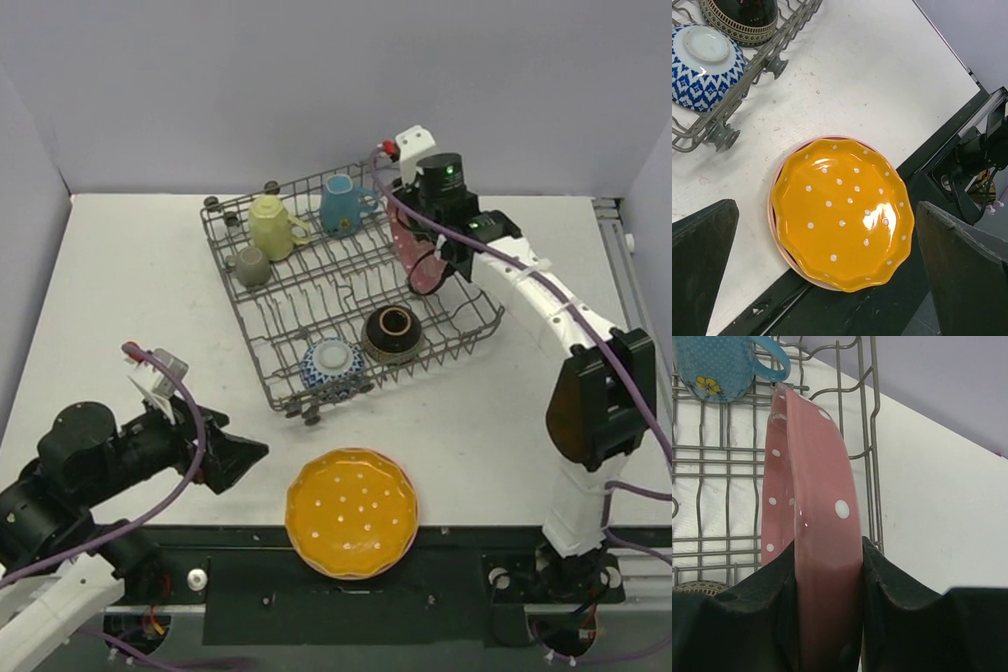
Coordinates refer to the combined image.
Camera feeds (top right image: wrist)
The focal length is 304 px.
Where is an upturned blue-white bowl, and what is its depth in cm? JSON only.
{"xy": [698, 66], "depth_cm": 34.2}
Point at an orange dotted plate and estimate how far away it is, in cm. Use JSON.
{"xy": [842, 209], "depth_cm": 39.4}
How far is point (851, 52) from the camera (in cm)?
55.0
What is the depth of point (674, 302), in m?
0.092
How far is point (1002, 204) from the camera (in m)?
0.593
